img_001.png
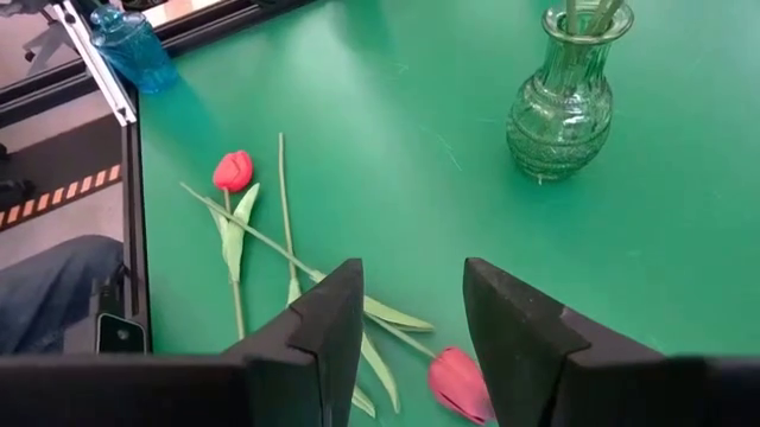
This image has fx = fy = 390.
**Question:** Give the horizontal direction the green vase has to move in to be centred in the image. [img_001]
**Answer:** left

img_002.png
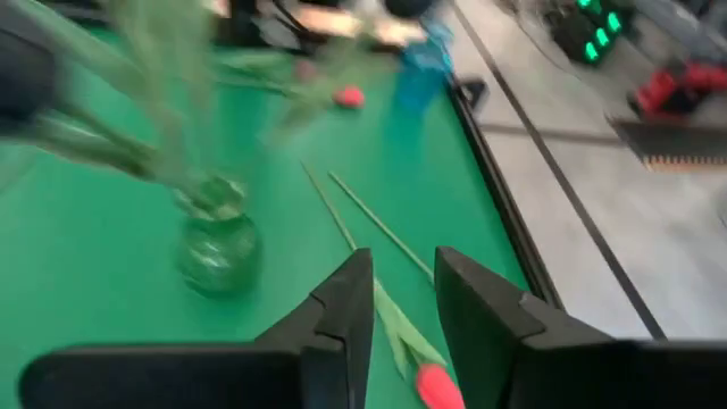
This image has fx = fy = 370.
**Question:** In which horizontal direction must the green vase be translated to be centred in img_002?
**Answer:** right

